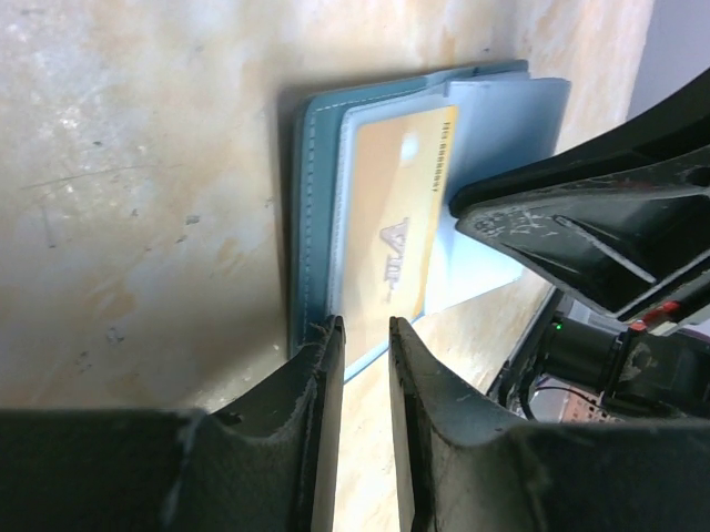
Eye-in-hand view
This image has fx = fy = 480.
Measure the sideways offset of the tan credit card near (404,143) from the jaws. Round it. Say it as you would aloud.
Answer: Right by one centimetre.
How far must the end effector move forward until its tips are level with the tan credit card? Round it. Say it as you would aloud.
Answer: Four centimetres.
